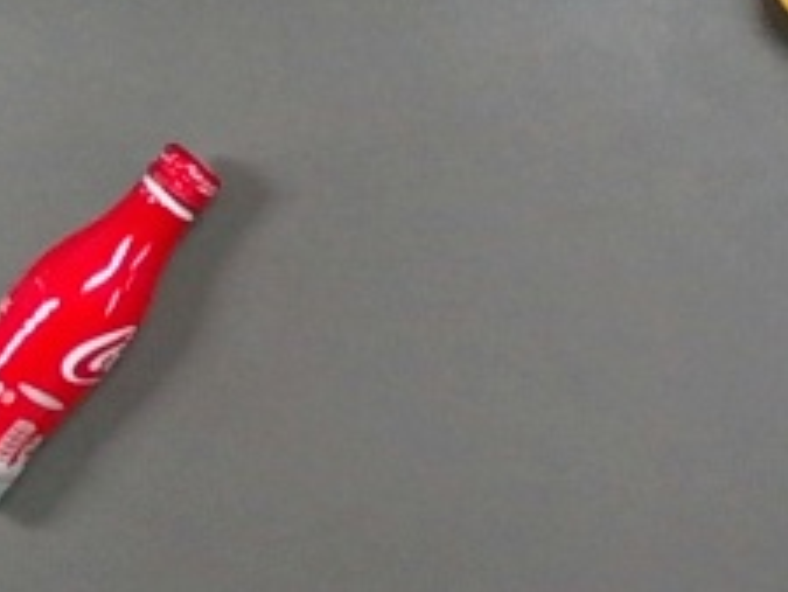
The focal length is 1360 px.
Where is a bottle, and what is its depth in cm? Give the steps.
Position in the image: (68, 317)
Edge pixels: (9, 295), (104, 372)
Size in the image = √((104 - 9)² + (372 - 295)²) = 122 px
True size ≈ 5.0 cm
Distance = focal length × true size / size in the image = 1360 × 5.0 / 122 = 55.7 cm
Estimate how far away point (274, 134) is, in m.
0.594
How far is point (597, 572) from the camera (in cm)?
61.3
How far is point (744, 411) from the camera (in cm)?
60.6
